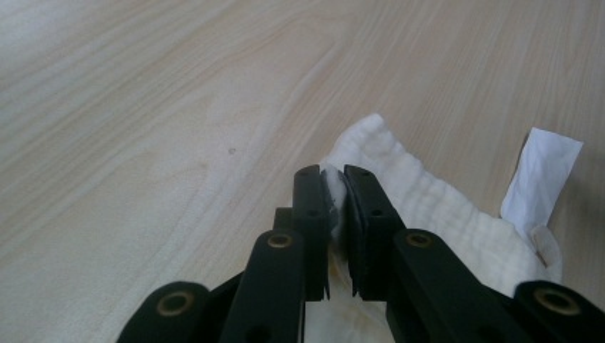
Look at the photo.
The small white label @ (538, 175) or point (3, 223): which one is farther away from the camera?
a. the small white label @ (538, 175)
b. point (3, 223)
a
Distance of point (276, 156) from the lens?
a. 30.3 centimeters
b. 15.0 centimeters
b
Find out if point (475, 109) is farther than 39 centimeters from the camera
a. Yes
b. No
b
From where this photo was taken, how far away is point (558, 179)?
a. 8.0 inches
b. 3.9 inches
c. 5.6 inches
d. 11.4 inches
a
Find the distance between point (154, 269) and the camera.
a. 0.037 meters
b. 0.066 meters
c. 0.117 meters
c
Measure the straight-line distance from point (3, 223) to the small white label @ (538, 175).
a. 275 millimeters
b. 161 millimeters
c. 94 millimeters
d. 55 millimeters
a
